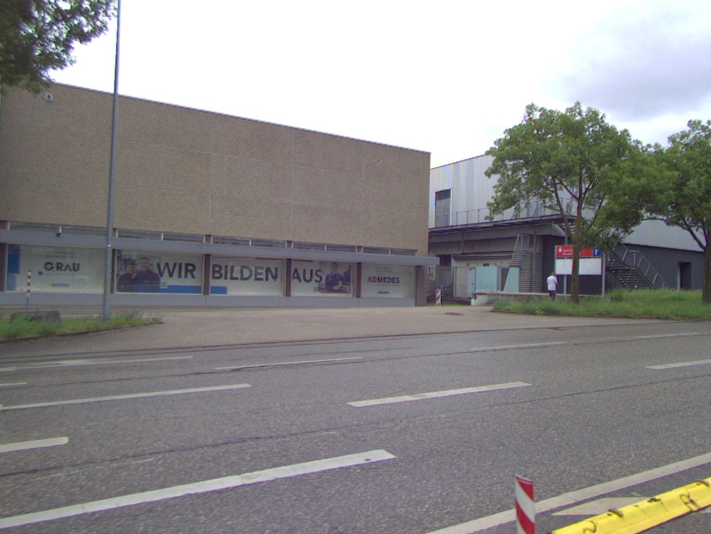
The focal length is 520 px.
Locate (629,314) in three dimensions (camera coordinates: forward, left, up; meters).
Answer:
(20.91, -10.72, -1.80)

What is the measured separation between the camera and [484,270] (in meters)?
37.5

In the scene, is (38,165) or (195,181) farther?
(195,181)

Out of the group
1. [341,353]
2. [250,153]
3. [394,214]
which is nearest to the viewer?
[341,353]

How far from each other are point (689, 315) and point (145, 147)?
26.1 metres

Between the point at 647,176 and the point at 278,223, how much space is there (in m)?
18.6

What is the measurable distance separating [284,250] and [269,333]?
15790 mm

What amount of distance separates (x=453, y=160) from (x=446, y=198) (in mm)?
3877

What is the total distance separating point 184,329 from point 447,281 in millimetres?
35578

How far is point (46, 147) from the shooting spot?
24.3 meters

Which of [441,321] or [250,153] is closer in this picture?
[441,321]

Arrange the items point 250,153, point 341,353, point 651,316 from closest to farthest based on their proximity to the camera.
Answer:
point 341,353 → point 651,316 → point 250,153

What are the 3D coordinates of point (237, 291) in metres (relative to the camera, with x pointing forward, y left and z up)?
(29.26, 6.74, -1.35)

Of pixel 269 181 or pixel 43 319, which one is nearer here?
pixel 43 319

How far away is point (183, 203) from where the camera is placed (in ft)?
90.8

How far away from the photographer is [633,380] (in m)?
7.52

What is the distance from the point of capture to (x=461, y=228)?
4479 centimetres

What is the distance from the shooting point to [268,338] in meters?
12.8

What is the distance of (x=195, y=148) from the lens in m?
28.0

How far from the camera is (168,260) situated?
2801cm

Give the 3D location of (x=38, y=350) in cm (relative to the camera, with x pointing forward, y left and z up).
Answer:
(1036, 648, -164)

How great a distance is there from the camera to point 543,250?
127 ft

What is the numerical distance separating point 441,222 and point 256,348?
3881 centimetres
